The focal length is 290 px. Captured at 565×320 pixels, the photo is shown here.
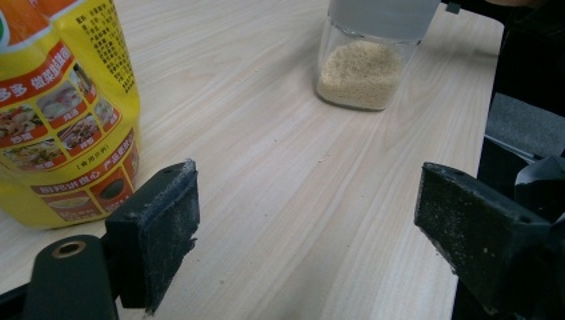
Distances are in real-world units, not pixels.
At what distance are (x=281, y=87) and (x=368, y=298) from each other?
0.616ft

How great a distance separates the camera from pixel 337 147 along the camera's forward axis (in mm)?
223

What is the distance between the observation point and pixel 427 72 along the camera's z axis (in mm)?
324

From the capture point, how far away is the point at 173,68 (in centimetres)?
26.7

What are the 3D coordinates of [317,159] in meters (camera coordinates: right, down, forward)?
(0.026, -0.001, 0.212)

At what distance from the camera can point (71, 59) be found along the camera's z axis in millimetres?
109

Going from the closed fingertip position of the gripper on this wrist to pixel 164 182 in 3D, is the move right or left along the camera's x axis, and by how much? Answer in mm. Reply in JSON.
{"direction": "left", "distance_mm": 42}

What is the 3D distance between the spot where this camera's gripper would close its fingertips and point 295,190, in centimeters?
7.9

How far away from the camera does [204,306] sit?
138 millimetres

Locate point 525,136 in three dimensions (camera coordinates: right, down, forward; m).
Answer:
(1.157, -0.113, 1.365)

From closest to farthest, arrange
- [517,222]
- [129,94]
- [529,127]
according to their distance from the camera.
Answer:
[517,222] < [129,94] < [529,127]

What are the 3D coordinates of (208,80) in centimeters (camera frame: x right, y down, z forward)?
(-6.7, -7.2, 26.1)

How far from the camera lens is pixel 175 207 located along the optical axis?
0.078 m

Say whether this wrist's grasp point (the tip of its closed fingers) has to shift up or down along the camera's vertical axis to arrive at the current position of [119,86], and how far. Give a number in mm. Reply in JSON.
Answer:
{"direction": "up", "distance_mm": 43}

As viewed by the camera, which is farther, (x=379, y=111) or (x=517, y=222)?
(x=379, y=111)

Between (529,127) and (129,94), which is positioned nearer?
(129,94)

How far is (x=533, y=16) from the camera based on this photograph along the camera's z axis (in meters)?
0.306

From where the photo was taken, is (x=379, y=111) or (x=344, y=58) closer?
(x=344, y=58)

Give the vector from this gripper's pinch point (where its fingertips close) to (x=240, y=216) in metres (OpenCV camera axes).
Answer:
(-0.035, 0.026, 0.060)

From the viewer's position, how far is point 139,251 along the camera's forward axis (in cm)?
6.3

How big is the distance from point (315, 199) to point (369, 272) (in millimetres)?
54

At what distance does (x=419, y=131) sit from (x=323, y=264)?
156 mm

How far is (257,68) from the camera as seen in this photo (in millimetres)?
285

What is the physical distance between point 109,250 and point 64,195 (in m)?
0.087

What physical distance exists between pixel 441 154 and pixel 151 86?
249 mm

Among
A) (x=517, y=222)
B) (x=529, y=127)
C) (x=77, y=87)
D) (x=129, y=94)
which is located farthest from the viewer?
(x=529, y=127)

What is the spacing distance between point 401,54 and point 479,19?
377 millimetres
